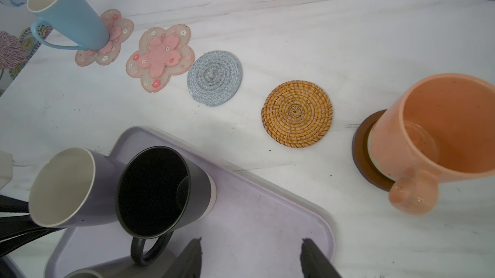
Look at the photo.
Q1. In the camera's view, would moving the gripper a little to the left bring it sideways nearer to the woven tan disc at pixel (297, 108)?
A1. no

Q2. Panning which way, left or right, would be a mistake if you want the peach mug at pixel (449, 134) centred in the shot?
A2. left

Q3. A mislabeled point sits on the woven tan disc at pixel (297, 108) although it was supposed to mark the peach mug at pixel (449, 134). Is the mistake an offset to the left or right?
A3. left

